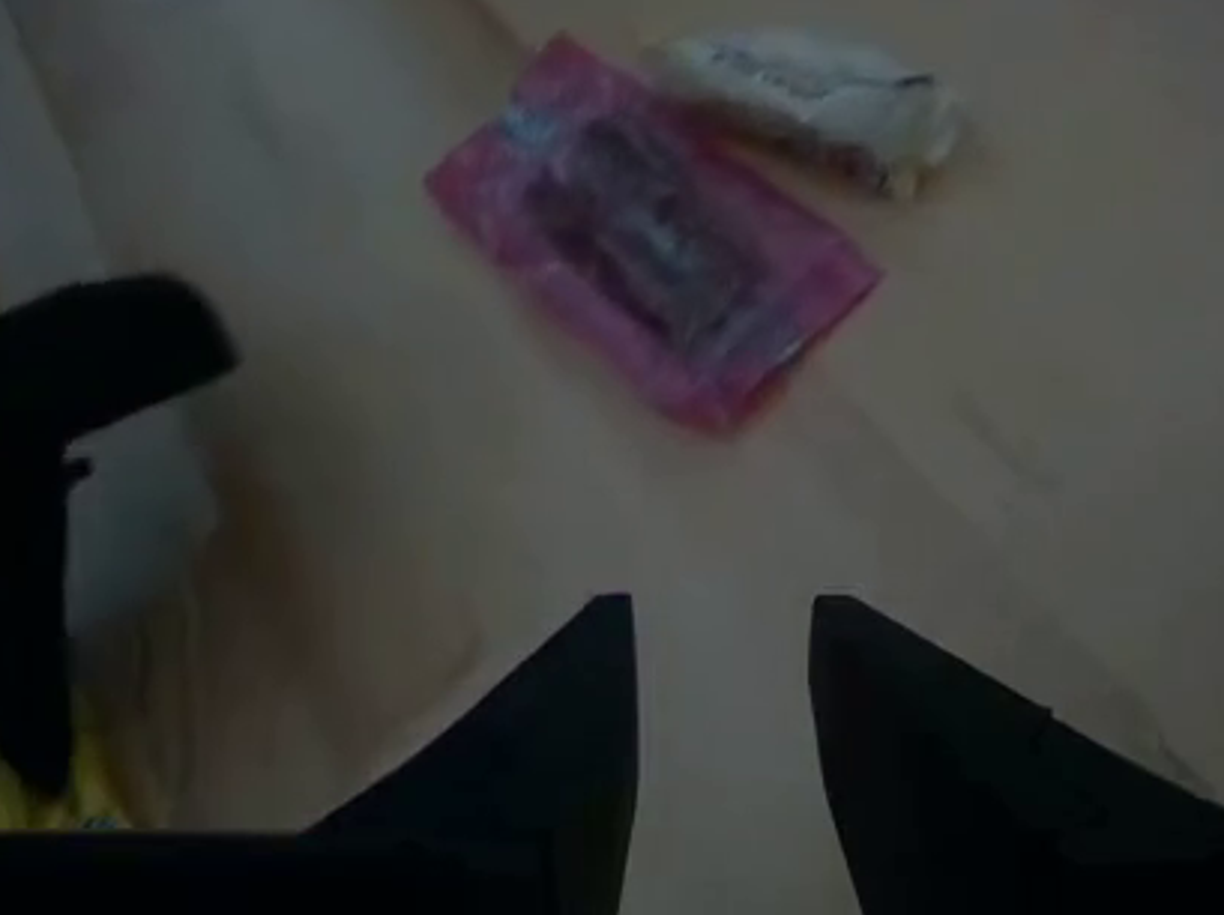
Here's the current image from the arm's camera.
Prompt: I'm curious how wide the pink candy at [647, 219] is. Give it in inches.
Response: Around 2.1in, I'd say.

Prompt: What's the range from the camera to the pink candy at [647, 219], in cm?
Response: Around 22.0cm.

